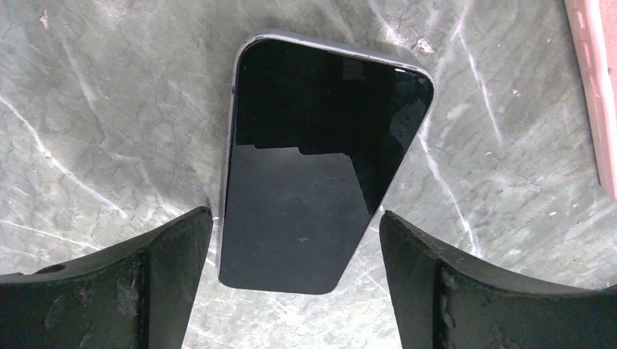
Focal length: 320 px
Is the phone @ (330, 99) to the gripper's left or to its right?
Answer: For the phone, it's right.
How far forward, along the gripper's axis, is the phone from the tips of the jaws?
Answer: Looks like 0.4 inches.
